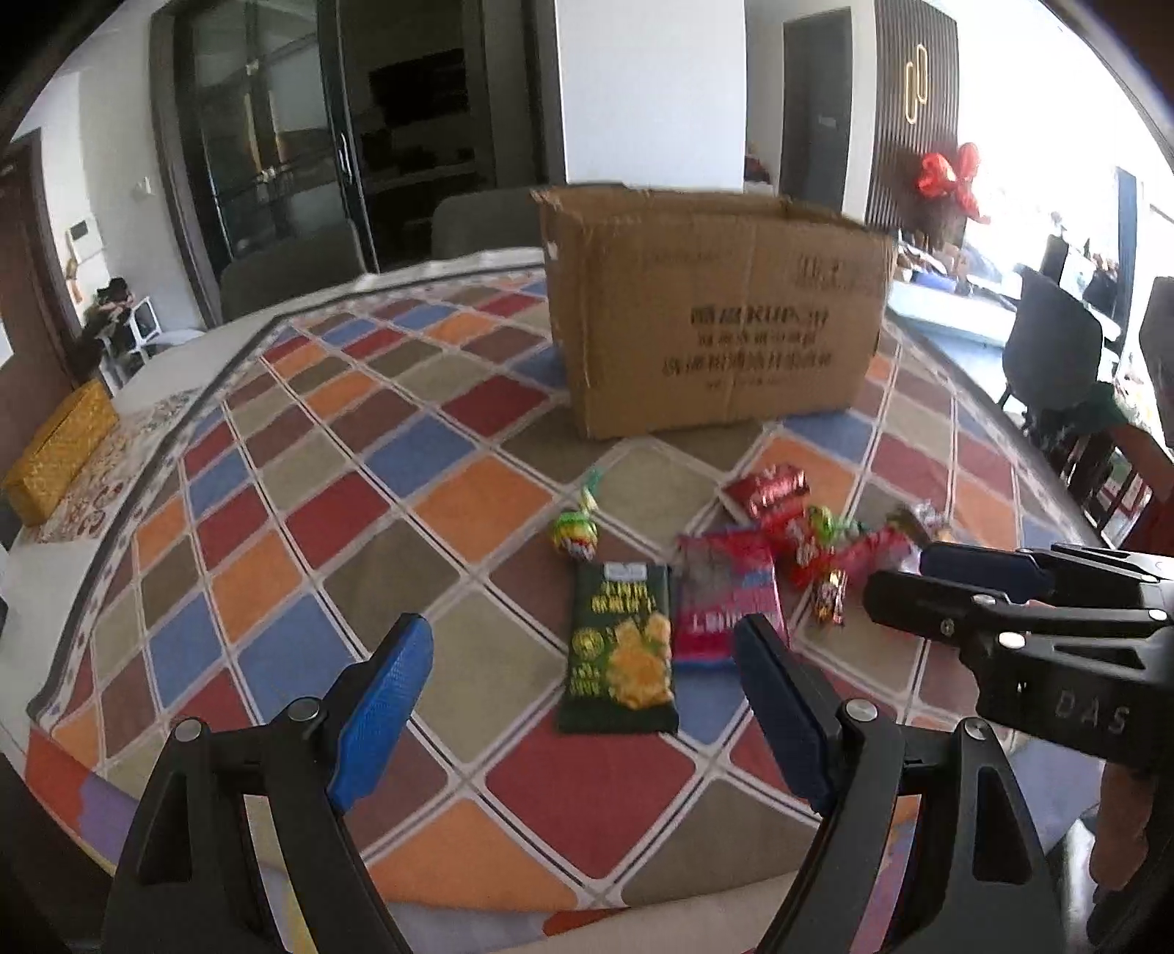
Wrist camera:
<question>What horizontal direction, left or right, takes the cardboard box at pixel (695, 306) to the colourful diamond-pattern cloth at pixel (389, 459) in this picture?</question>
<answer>Left.</answer>
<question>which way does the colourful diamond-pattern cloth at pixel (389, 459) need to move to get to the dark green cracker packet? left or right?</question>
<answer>Right.</answer>
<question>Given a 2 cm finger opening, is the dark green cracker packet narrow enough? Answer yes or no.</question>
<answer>No.</answer>
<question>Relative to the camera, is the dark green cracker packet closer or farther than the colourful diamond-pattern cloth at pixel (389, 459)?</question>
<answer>Closer.</answer>
